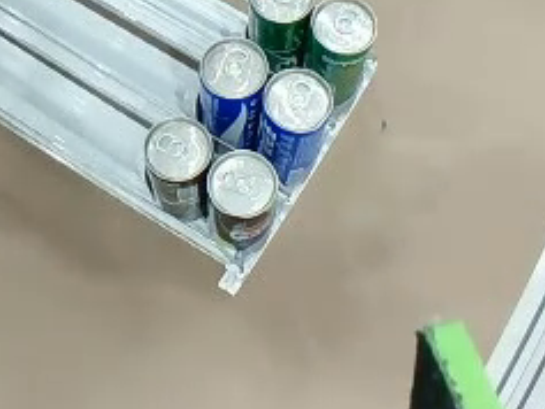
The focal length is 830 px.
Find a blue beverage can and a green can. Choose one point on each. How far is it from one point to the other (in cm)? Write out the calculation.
Blue beverage can: at (231, 70), depth: about 61.5 cm
Green can: at (343, 24), depth: about 62.8 cm
Difference in the image plane: about 9.4 cm
Depth difference = 62.8 - 61.5 = 1.3 cm
Distance = sqrt(difference in the image plane^2 + depth difference^2) = sqrt(9.4^2 + 1.3^2) = 9.5 cm
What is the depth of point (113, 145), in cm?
73.6
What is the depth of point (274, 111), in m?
0.60
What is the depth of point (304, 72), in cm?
61.2
